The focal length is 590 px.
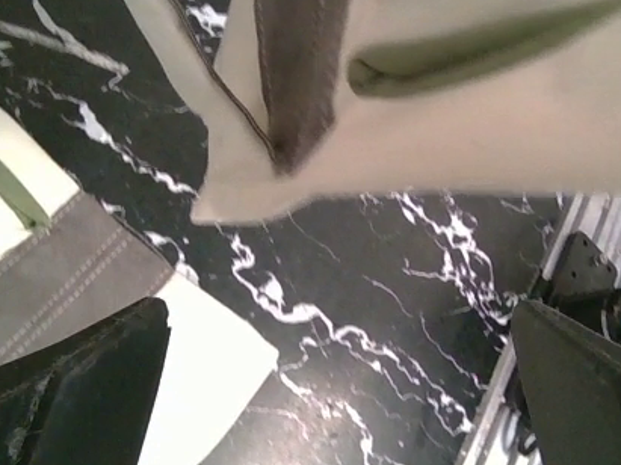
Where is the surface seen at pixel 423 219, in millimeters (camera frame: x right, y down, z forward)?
(95, -11, 490)

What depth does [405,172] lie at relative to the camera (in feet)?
0.40

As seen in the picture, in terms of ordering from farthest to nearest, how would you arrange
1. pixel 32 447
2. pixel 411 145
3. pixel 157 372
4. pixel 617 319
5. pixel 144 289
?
pixel 617 319
pixel 144 289
pixel 157 372
pixel 411 145
pixel 32 447

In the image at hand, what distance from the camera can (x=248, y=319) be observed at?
39.8cm

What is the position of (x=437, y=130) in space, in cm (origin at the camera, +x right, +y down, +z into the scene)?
(2.5, -2.0, 11.5)

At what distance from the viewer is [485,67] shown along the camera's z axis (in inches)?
4.36

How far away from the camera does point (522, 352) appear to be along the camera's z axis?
13.9 centimetres

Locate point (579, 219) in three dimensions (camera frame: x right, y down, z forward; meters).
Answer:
(0.275, -0.013, 0.589)

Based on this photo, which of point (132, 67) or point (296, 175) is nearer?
point (296, 175)

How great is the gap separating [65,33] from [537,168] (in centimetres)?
36.4

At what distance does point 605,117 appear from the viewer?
90 millimetres

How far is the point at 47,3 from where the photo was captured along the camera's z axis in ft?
1.26

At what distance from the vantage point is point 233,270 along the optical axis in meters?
0.40

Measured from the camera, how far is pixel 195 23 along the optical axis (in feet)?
1.41

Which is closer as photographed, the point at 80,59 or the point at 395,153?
the point at 395,153

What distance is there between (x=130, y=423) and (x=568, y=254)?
0.52 m

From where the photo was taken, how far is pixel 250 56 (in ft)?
0.63

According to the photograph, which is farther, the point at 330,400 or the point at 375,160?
the point at 330,400

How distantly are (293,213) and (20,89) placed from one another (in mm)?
191

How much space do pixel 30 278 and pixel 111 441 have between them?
250 millimetres

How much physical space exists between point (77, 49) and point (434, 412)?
36.1 cm

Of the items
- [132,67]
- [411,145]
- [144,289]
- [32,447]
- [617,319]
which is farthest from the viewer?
[617,319]

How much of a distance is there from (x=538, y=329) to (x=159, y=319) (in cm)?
8.8
